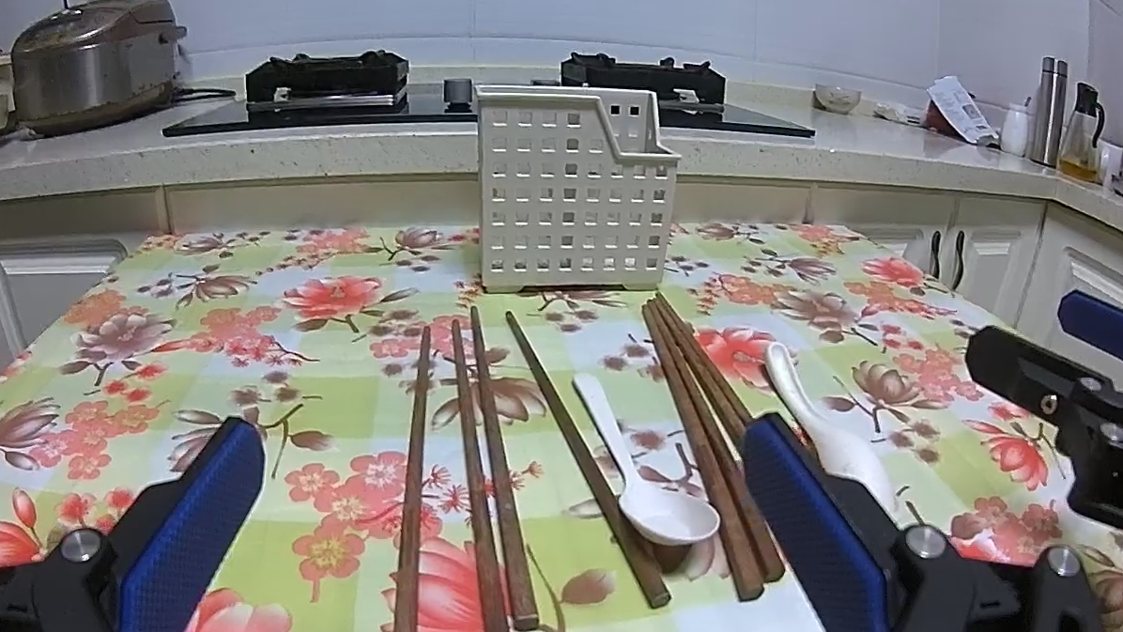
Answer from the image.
Prompt: Which half of the photo would you search to find the part of the metal pot at pixel (96, 63), right or left?
Response: left

Prompt: Hit the metal pot at pixel (96, 63) sideways toward the nearest side edge of the frame. Which way is that, right or left?
Response: left

